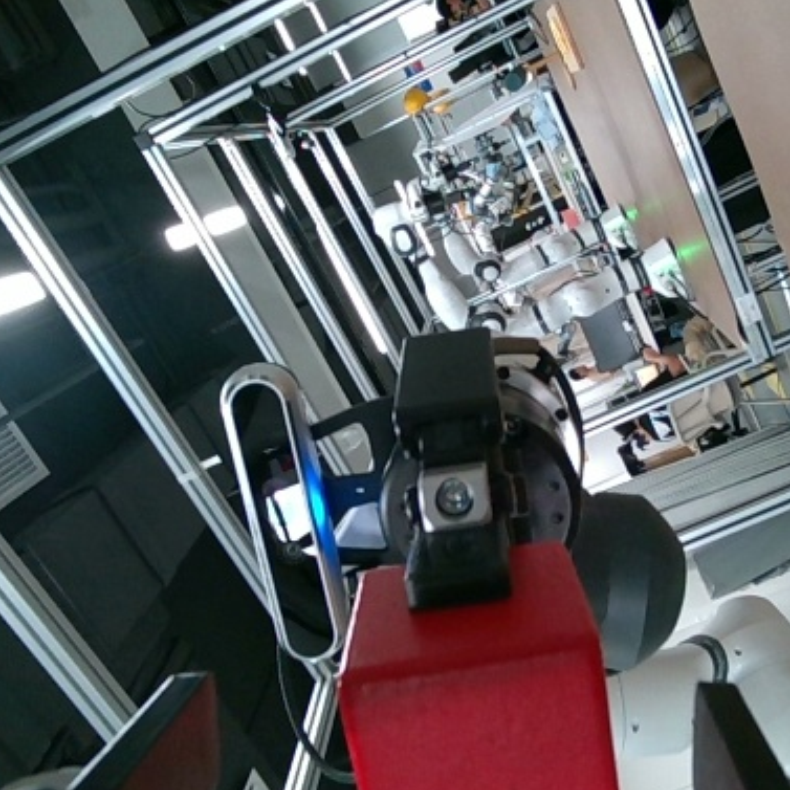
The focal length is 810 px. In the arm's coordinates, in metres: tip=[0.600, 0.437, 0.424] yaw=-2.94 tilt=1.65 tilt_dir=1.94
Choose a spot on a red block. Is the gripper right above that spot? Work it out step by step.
Red block: pixel (478, 734)
Spot straight below the gripper: (514, 675)
Error right in the picture ≈ 0.005 m (measured parallel to the ground, though from here the point appears left of the landing spot)
Error up in the picture ≈ 0.005 m (measured parallel to the ground, though from here the point appears below the landing spot)
Picture right, in the arm's axes = (cos(yaw), sin(yaw)) = (cos(-2.94), sin(-2.94)) = (-0.980, -0.200)
Picture up, in the arm's axes = (-sin(yaw), cos(yaw)) = (0.200, -0.980)
Move = error right × picture right + error up × picture up = 0.005 × (-0.980, -0.200) + 0.005 × (0.200, -0.980) = (-0.004, -0.006) m
Goal = tip + move = (0.600, 0.437) + (-0.004, -0.006) = (0.596, 0.431) m
Length of the move = √((-0.004)² + (-0.006)²) = 0.007 m
Lined up (within 0.02 m)? 0.007 < 0.02, so yes
